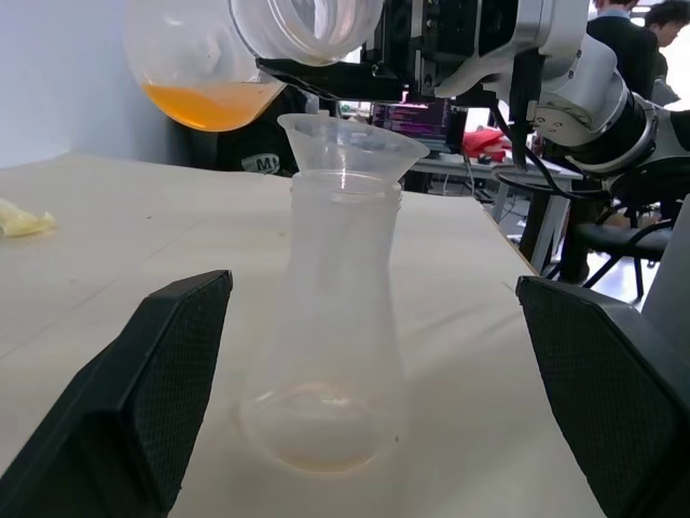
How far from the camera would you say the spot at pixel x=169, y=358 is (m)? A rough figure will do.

0.07 meters.

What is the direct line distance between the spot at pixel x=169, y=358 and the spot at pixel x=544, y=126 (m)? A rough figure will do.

0.31 meters.

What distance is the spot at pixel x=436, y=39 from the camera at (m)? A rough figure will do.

0.19 meters.

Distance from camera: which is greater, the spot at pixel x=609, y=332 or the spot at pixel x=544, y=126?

The spot at pixel x=544, y=126.

